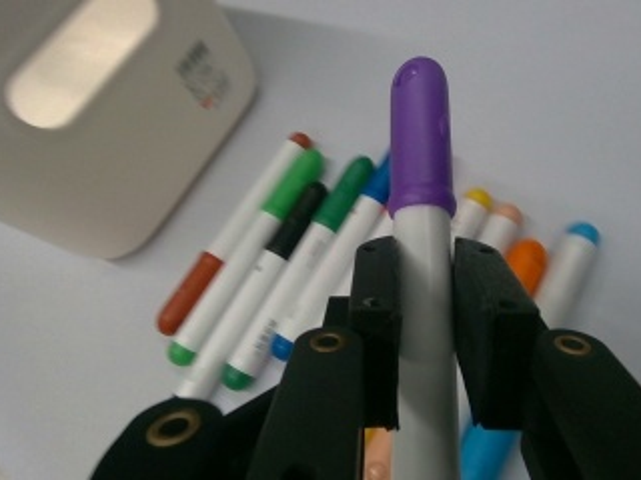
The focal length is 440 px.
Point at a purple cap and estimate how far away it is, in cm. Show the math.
Location: (419, 143)
Edges: (391, 138), (449, 136)
Size in pixels = √((449 - 391)² + (138 - 136)²) = 58 px
Physical size ≈ 1.6 cm
Distance from the camera = focal length × physical size / size in pixels = 440 × 1.6 / 58 = 12.1 cm
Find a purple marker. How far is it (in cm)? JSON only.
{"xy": [425, 455], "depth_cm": 8.5}
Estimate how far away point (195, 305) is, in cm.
22.2
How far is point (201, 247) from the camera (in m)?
0.252
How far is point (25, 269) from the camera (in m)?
0.283
